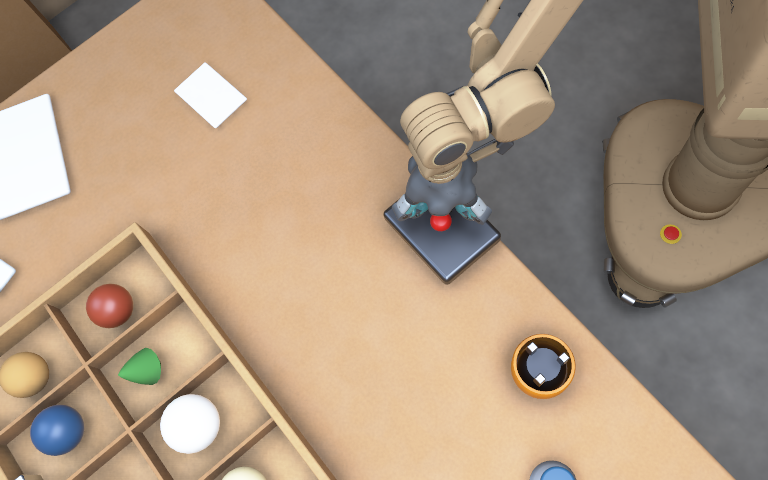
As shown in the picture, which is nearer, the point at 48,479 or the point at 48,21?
the point at 48,479

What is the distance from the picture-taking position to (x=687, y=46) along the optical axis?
210.5cm

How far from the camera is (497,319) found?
112.1cm

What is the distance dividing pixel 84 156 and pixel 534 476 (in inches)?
37.22

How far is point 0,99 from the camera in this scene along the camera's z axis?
216.8cm

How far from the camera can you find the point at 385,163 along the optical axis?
4.040 feet

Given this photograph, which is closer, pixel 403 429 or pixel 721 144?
pixel 403 429

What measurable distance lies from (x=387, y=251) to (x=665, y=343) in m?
1.000

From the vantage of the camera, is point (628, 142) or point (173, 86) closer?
point (173, 86)

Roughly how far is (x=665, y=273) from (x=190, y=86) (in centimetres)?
110.4

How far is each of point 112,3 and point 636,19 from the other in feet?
5.541

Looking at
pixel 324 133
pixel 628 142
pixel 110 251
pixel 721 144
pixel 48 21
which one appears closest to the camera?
pixel 110 251

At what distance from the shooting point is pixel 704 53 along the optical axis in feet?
3.713

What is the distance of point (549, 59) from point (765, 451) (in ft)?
3.945

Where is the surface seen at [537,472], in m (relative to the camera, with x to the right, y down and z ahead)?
(0.220, 0.334, 1.032)

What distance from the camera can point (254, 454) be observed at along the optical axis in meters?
1.087

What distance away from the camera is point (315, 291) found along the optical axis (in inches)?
46.09

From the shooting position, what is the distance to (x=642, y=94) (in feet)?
6.797

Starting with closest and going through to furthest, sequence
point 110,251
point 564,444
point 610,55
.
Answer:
1. point 564,444
2. point 110,251
3. point 610,55

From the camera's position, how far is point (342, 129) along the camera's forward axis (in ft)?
4.144

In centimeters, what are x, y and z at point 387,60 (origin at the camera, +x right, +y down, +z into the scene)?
(1.1, -55.1, 221.0)

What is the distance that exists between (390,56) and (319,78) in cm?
96.0

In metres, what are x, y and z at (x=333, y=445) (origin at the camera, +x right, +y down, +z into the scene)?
(-0.076, 0.310, 1.087)
